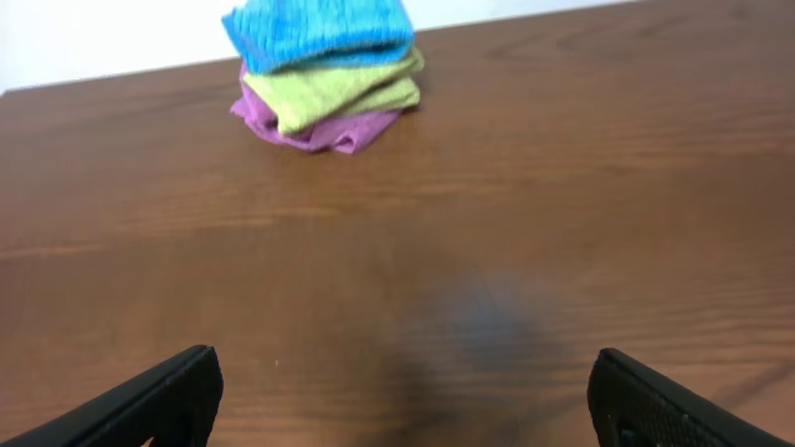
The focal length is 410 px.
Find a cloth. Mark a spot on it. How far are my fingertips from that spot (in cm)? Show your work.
Where the fingertips would meet: at (396, 367), depth ~ 9.5 cm
Cloth: at (311, 32), depth ~ 35.5 cm
Ahead = object depth - fingertip depth = 35.5 - 9.5 = 26.0 cm
Right of the fingertips ~ -7.8 cm
Down from the fingertips ~ -20.3 cm
Straight-line distance = sqrt(ahead**2 + right**2 + down**2) = sqrt(26.0**2 + (-7.8)**2 + (-20.3)**2) = 33.9 cm
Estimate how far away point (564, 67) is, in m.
0.483
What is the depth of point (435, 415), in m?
0.245
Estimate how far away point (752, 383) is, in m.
0.238
